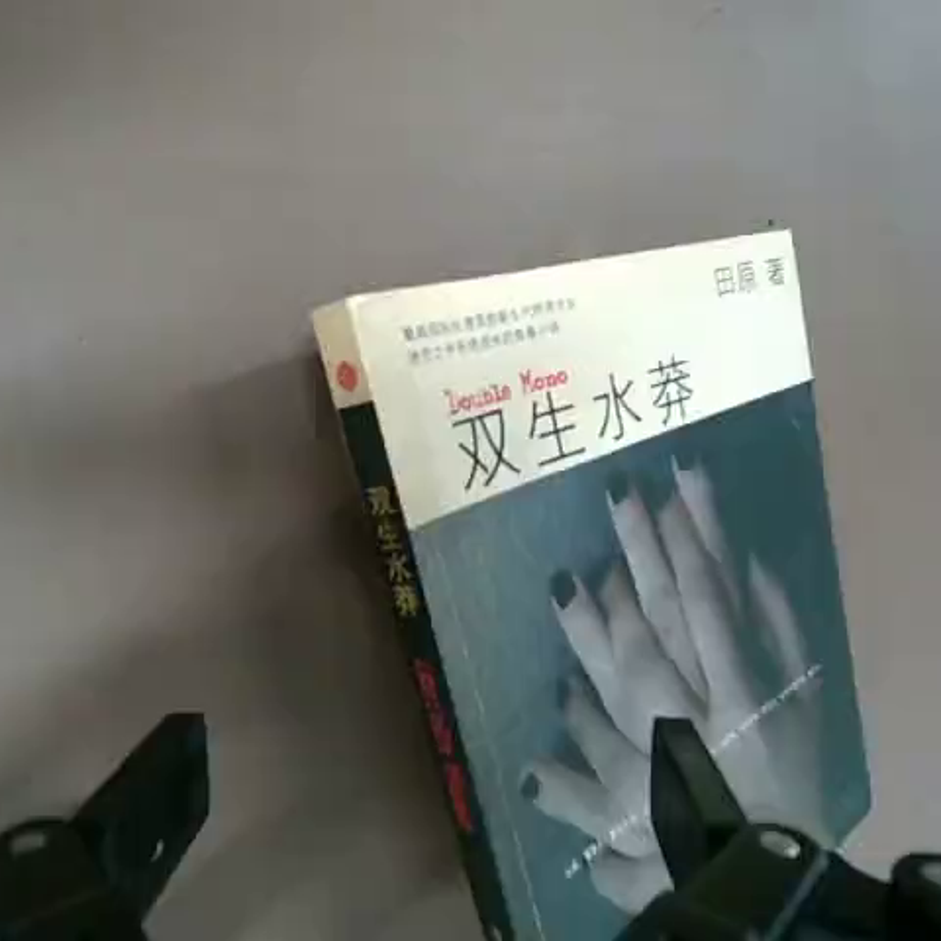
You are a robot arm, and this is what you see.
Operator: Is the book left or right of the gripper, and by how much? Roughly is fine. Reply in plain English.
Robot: About 4cm right, I think.
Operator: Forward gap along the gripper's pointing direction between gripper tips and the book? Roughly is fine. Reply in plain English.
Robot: 5cm along the approach axis.
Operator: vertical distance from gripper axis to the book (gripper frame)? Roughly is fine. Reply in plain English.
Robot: 5cm up.
